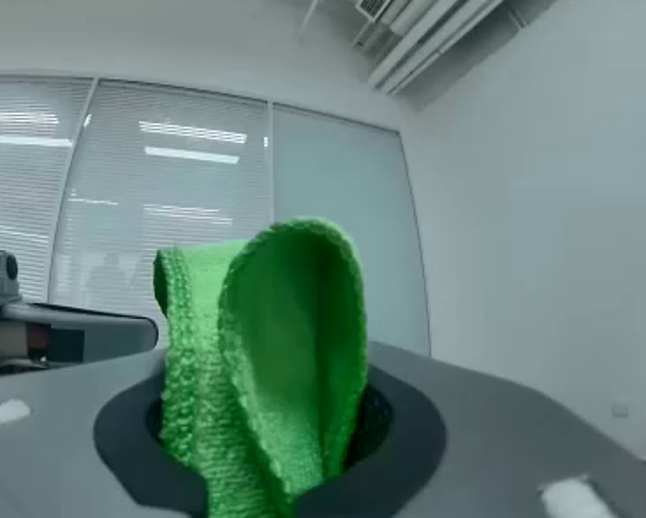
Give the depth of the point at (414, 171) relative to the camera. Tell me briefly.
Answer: The distance from the camera to the point at (414, 171) is 1.86 m.
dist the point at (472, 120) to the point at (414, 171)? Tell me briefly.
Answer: distance from the point at (472, 120) to the point at (414, 171) is roughly 0.54 m
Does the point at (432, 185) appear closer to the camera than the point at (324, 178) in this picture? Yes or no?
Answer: No.
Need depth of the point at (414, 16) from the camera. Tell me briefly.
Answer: The camera is separated from the point at (414, 16) by 1.22 m.
